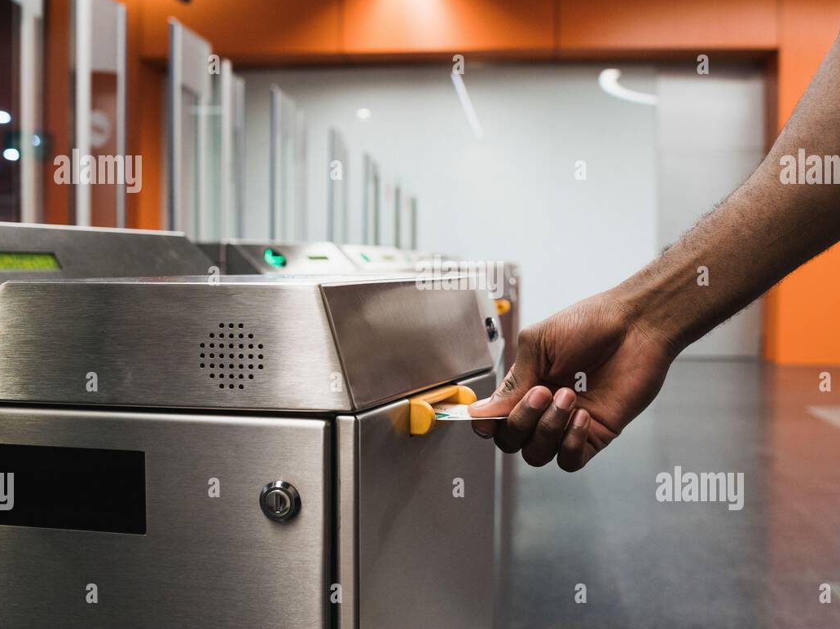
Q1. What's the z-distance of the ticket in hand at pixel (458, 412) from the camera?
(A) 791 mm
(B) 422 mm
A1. A

